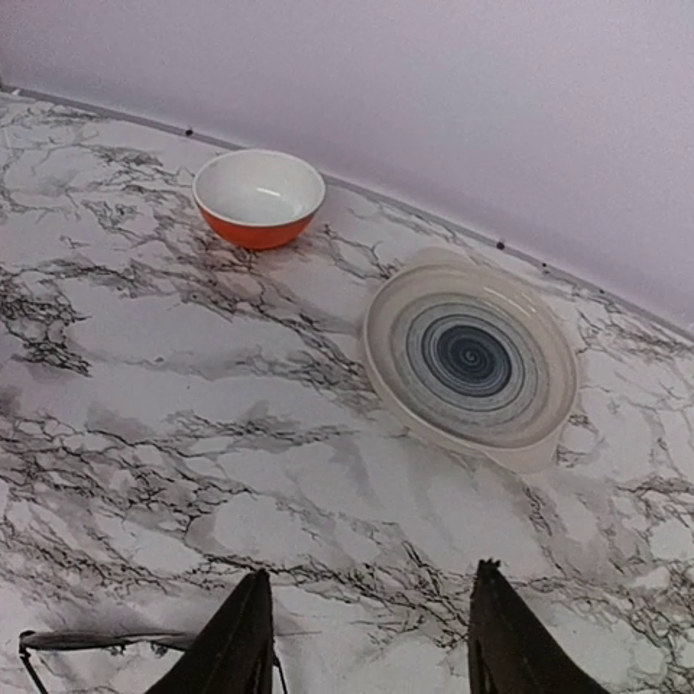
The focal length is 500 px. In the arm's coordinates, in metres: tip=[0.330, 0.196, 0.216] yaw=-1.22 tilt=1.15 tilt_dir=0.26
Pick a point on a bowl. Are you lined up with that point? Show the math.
Bowl: at (256, 195)
Where the gripper would land if it went straight down: (299, 654)
Error right in the picture ≈ -0.071 m
Error up in the picture ≈ 0.379 m
Picture right, in the arm's axes = (cos(yaw), sin(yaw)) = (cos(-1.22), sin(-1.22)) = (0.344, -0.939)
Picture up, in the arm's axes = (-sin(yaw), cos(yaw)) = (0.939, 0.344)
Move = error right × picture right + error up × picture up = -0.071 × (0.344, -0.939) + 0.379 × (0.939, 0.344) = (0.331, 0.197) m
Goal = tip + move = (0.330, 0.196) + (0.331, 0.197) = (0.661, 0.393) m
Distance to move = √(0.331² + 0.197²) = 0.385 m
Lined up (within 0.02 m)? 0.385 ≥ 0.02, so no
